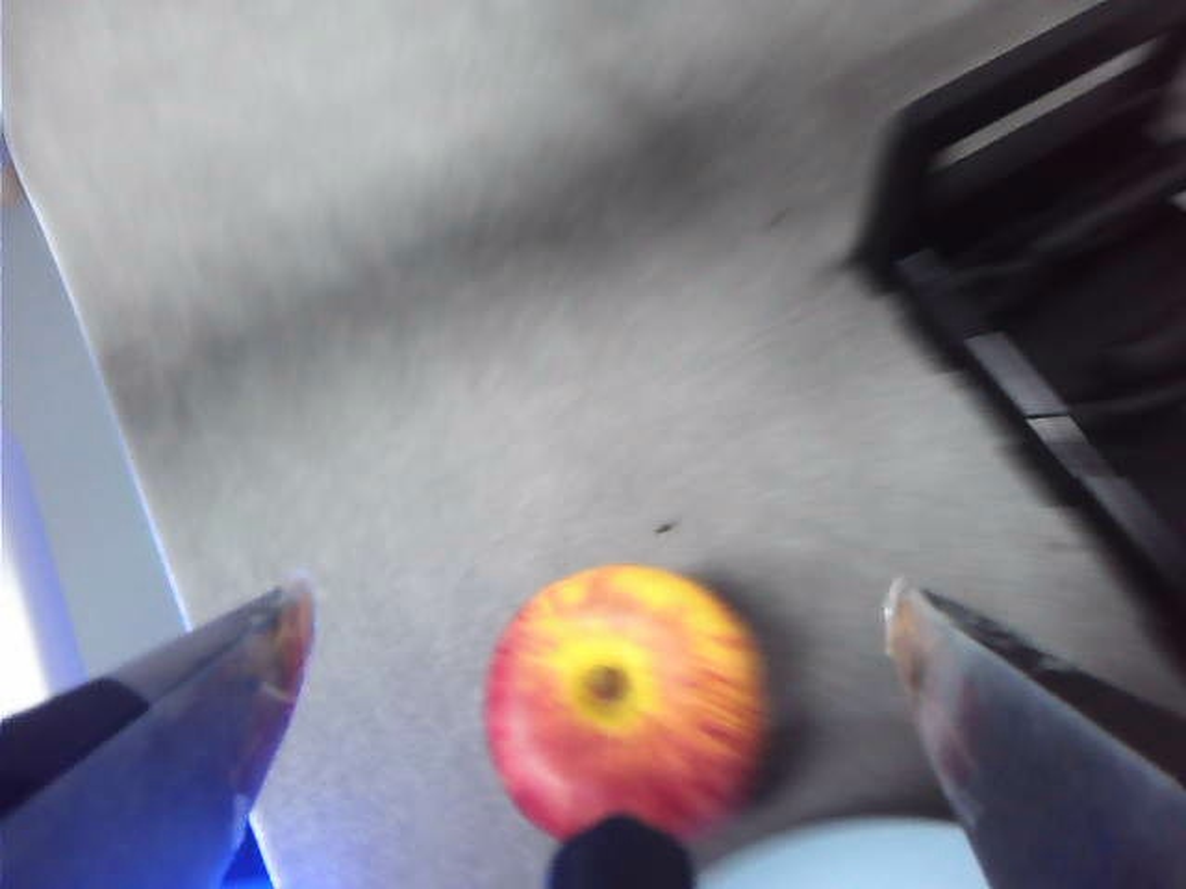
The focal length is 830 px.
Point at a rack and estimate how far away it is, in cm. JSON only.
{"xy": [1059, 278], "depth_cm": 25.6}
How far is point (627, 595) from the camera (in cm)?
22.9
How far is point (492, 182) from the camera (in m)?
0.324
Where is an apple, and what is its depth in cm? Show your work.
Position in the image: (629, 697)
Opposite edges: (624, 565), (627, 811)
Apparent size = sqrt((627 - 624)^2 + (811 - 565)^2) = 246 px
True size: about 6.4 cm
Depth = focal length * true size / apparent size = 830 * 6.4 / 246 = 21.6 cm
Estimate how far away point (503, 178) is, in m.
0.324
